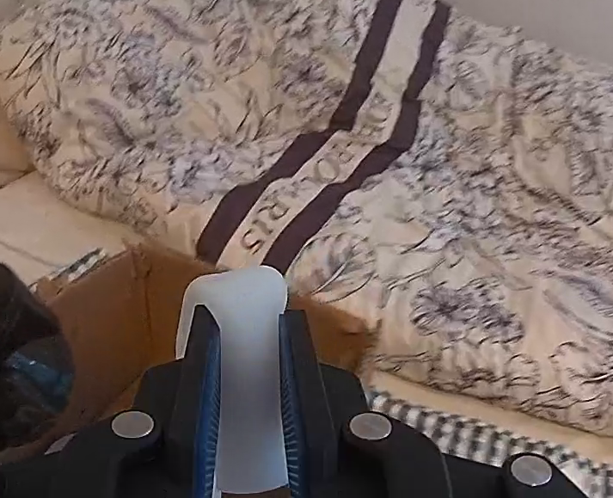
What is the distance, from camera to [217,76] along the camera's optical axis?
78.3 centimetres

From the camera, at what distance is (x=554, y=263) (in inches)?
22.26

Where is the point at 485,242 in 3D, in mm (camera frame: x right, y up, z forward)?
(216, 4, 617)

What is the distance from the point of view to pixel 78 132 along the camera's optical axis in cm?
71.9

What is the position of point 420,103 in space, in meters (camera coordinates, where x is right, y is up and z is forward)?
(0.179, 0.218, 0.782)

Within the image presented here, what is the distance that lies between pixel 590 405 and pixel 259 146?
1.719ft

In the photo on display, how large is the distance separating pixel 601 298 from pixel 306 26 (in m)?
0.560

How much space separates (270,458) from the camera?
0.108 meters

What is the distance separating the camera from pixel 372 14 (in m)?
0.760

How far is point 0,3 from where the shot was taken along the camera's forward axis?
1028 millimetres

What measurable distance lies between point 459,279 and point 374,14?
1.470ft

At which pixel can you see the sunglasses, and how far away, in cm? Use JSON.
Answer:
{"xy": [9, 365], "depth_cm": 18.2}

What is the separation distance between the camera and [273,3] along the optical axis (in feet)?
2.567

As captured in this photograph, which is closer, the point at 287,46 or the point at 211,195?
the point at 211,195

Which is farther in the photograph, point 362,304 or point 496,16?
point 496,16

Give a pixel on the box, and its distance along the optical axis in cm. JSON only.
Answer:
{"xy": [112, 322], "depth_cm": 42.1}

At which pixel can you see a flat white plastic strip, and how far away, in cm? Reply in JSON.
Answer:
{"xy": [240, 382], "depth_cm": 10.6}

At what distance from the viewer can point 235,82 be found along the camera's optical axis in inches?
30.72

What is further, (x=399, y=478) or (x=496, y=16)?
(x=496, y=16)

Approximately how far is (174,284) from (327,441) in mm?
365
